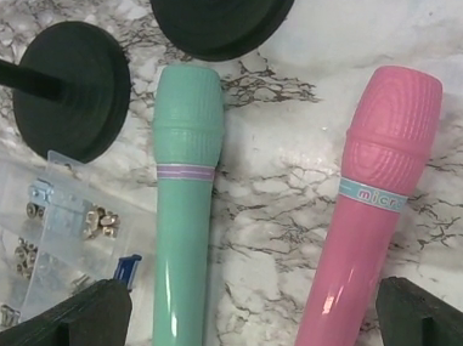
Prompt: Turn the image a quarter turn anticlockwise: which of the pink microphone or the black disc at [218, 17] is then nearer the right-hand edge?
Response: the pink microphone

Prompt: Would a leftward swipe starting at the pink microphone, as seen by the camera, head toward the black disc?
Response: yes

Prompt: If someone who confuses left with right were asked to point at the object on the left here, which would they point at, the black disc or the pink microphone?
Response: the pink microphone

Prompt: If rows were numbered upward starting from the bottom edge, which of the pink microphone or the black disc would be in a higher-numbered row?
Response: the black disc

